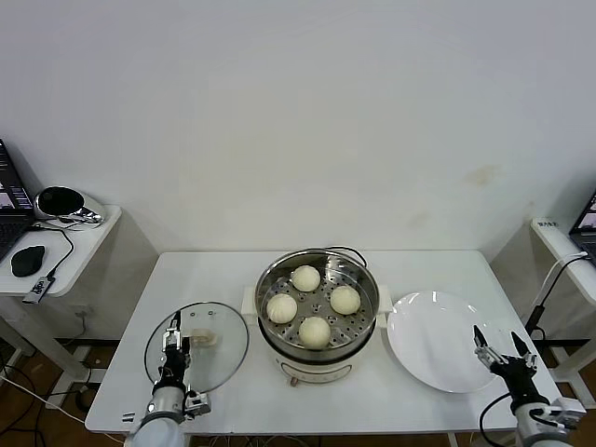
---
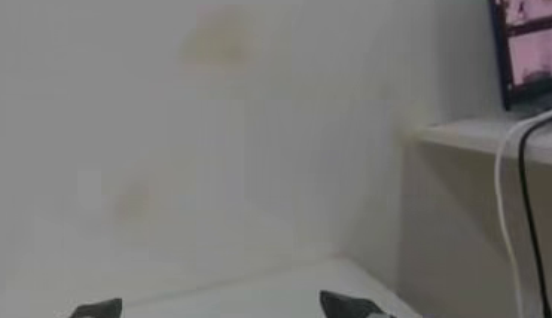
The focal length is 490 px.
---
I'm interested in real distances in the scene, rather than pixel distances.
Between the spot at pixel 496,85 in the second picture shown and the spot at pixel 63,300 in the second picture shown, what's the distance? 26.0 inches
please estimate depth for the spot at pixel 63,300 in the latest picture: 24.0 inches
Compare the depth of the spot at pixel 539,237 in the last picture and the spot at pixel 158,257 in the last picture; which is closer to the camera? the spot at pixel 158,257 in the last picture
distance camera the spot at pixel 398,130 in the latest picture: 27.8 inches
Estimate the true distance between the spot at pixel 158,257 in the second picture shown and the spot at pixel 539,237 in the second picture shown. 21.6 inches
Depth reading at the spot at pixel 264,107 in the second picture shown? 25.7 inches
